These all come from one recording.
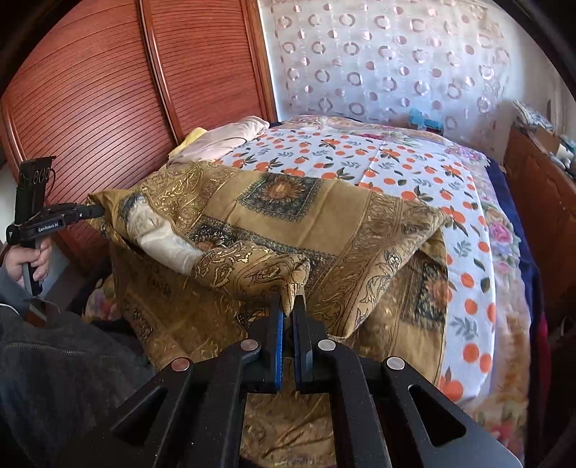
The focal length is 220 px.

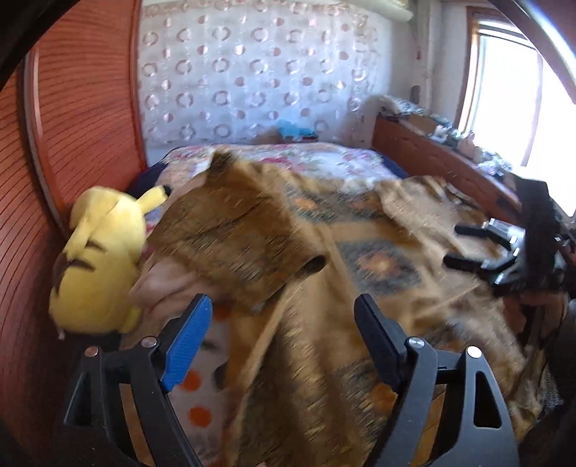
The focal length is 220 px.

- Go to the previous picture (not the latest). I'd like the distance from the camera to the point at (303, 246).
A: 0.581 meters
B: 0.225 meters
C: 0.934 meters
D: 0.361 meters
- B: 0.225 meters
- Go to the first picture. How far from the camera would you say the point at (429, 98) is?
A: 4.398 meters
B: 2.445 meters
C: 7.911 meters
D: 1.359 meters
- D: 1.359 meters
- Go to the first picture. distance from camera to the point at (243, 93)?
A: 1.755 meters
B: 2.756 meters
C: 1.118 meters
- C: 1.118 meters
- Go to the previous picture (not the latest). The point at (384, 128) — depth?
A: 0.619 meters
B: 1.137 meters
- B: 1.137 meters
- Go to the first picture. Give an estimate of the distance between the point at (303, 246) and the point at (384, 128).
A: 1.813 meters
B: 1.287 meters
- B: 1.287 meters
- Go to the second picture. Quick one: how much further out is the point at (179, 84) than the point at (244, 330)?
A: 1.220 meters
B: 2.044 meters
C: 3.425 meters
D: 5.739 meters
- A: 1.220 meters
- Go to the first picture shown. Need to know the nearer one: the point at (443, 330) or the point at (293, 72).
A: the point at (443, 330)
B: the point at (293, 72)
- A: the point at (443, 330)
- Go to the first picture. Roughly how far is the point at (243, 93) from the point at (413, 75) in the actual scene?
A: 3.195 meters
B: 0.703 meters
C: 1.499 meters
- C: 1.499 meters
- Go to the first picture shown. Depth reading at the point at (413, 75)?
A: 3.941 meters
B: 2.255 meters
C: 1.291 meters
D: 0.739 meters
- C: 1.291 meters
